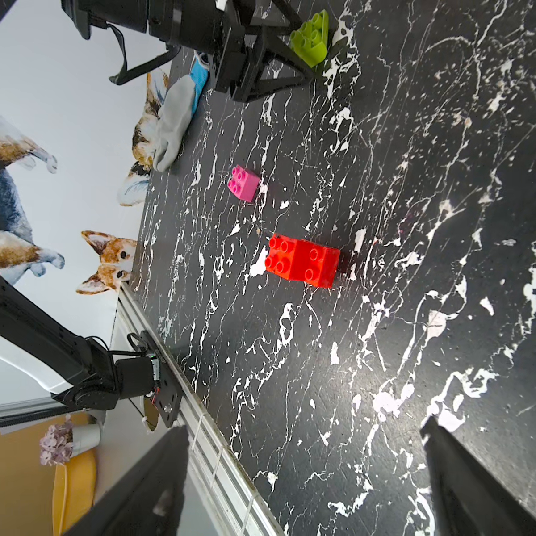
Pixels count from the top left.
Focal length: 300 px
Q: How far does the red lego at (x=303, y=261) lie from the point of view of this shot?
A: 25.1 cm
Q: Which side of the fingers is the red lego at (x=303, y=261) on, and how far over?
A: 0.6 cm to the left
